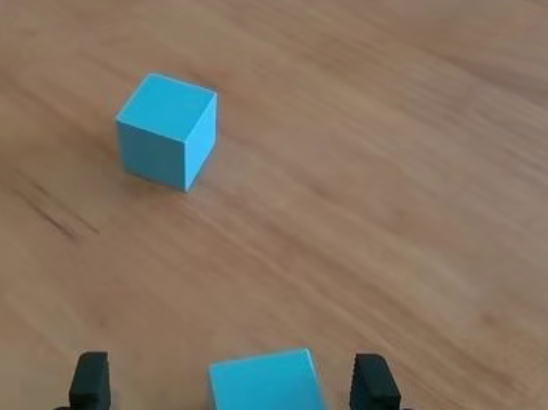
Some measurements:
The top blue block seen at (166, 108) — how wide is it in reality? Reply in plain English. Probably around 29 mm.
At what distance from the camera does the top blue block seen at (166, 108) appear? Reply in plain English. The camera is 239 mm from the top blue block seen at (166, 108).
